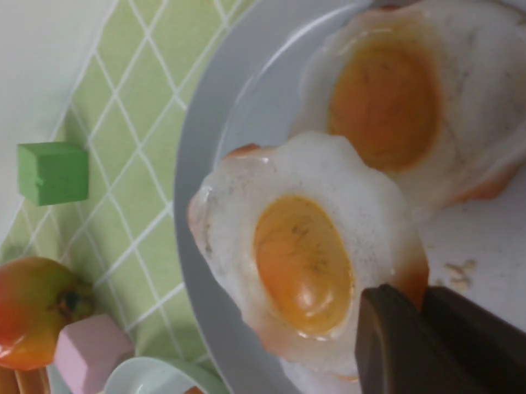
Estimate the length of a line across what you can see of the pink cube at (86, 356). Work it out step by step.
Physical size ≈ 4.9 cm
Edges: (60, 373), (124, 332)
Size in the image = √((124 - 60)² + (373 - 332)²) = 76 px
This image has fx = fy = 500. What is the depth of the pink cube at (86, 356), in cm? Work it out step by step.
Distance = focal length × physical size / size in the image = 500 × 4.9 / 76 = 32.2 cm
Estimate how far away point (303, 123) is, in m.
0.184
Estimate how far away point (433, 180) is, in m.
0.152
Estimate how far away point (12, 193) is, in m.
0.432
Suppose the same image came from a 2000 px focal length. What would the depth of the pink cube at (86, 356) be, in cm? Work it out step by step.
Distance = focal length × physical size / size in the image = 2000 × 4.9 / 76 = 128.9 cm
